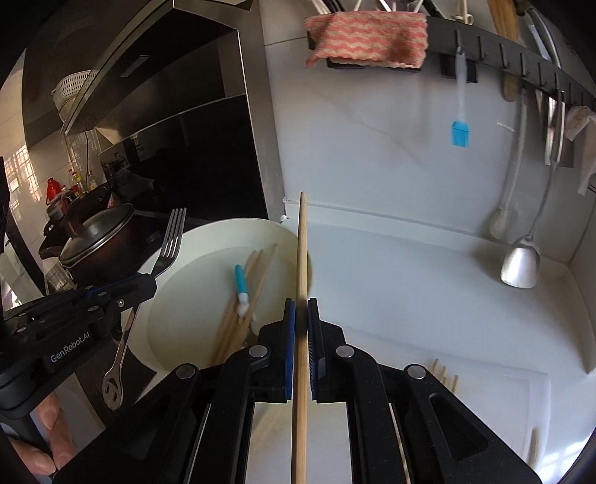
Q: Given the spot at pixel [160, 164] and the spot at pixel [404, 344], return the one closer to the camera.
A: spot at pixel [404, 344]
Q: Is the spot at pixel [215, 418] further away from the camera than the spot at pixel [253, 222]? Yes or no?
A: No
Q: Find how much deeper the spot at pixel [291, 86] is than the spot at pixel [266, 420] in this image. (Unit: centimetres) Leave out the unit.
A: 14.8
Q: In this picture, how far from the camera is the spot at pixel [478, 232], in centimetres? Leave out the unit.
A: 35.8
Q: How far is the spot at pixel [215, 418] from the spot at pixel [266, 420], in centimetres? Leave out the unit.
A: 20.6
